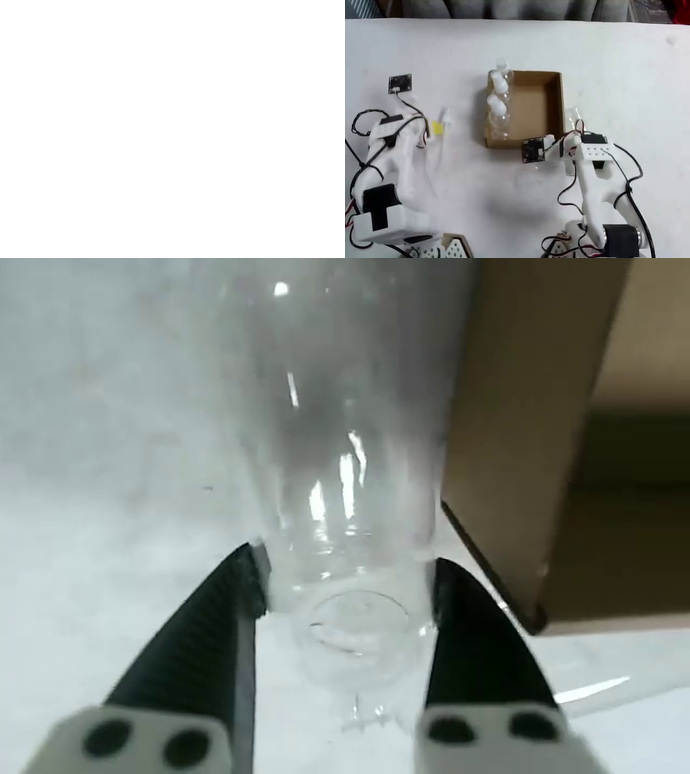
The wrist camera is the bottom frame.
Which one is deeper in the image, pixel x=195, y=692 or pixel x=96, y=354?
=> Pixel x=96, y=354.
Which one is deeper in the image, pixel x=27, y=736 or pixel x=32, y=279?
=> Pixel x=27, y=736.
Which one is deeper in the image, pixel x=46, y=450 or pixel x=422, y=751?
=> Pixel x=46, y=450.
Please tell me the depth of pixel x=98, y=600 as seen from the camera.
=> 13.7 centimeters.
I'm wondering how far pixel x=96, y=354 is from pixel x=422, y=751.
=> 10.7 centimeters.
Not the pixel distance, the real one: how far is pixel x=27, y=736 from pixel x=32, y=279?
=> 13.6 centimeters.
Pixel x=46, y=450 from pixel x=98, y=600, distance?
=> 4.4 centimeters.
